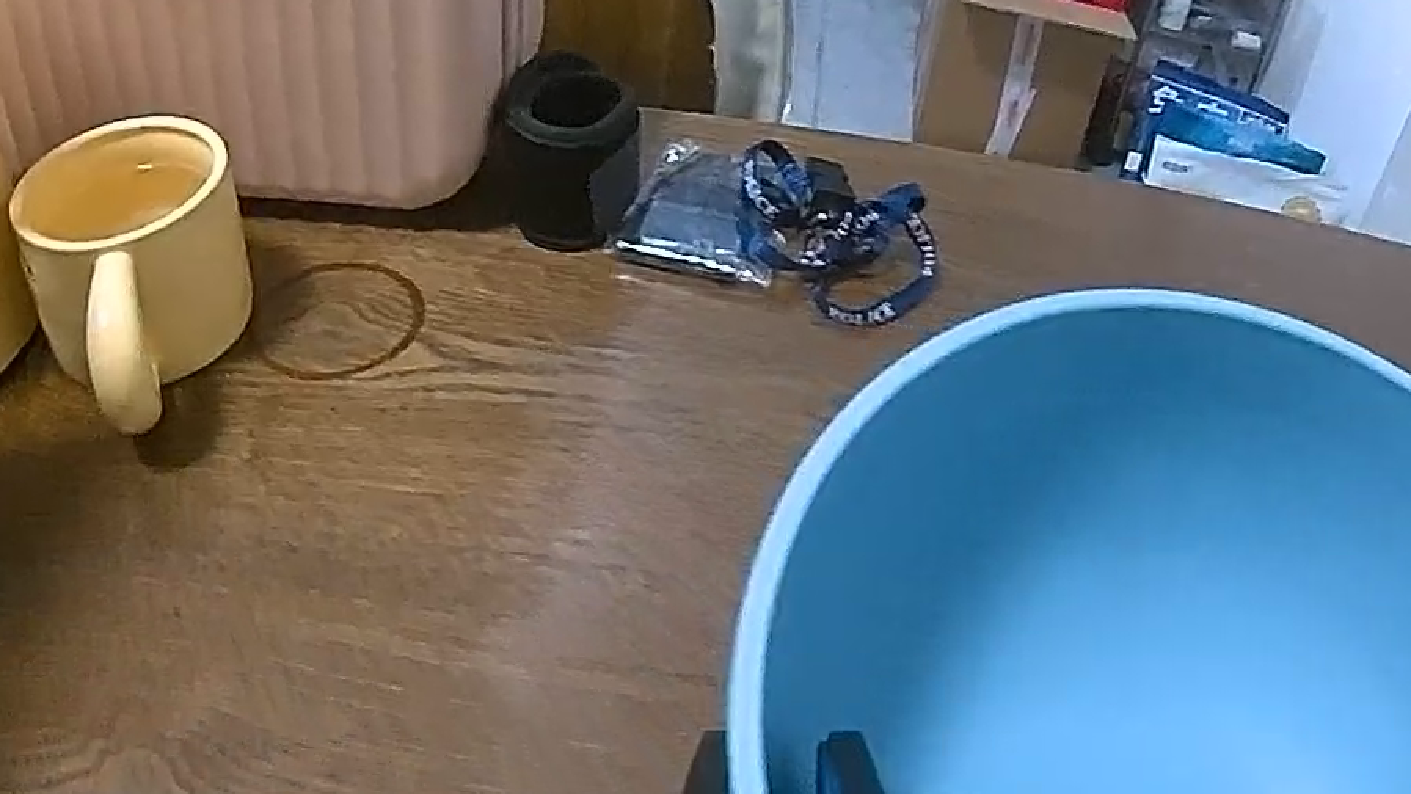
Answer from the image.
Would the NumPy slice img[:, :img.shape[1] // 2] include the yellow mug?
Yes.
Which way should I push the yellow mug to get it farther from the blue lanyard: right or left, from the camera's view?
Left.
